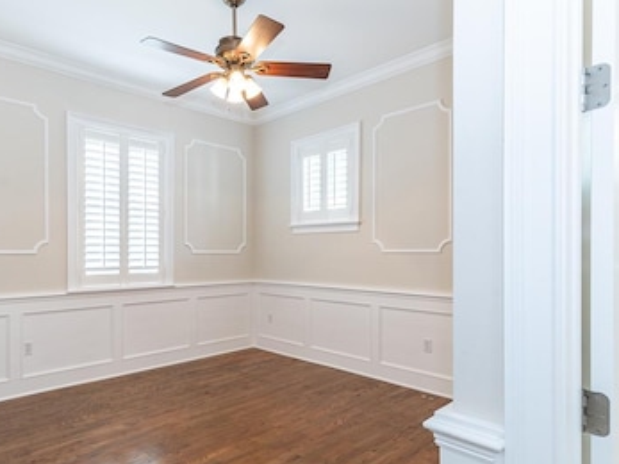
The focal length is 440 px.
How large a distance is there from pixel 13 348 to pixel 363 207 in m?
3.26

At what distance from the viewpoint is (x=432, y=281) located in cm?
381

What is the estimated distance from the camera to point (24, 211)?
11.0 feet

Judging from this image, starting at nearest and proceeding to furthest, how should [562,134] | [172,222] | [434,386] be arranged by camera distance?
[562,134], [434,386], [172,222]

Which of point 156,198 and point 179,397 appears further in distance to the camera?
point 156,198

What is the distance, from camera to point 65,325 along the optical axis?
354 cm

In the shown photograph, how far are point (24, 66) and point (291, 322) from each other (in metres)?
3.41

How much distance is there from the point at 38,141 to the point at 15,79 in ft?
1.64

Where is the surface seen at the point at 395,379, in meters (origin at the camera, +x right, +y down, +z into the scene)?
(0.72, 1.32, 3.91)

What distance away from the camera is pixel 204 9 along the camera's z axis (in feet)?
9.76

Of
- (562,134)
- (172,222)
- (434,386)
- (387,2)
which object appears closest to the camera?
(562,134)

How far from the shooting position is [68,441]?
2517mm

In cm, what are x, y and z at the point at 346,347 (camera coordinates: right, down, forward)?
(33, 114, 427)

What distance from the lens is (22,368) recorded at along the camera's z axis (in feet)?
10.6

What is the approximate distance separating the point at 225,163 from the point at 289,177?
76 centimetres

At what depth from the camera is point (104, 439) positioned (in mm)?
2569

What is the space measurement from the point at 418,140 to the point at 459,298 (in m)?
3.19

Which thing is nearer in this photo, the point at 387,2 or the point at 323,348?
the point at 387,2

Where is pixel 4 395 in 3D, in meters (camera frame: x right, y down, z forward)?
(-2.41, 1.28, 3.11)

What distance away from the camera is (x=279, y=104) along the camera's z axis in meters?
4.85

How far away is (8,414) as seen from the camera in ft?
9.37

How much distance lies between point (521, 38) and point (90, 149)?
12.5 ft
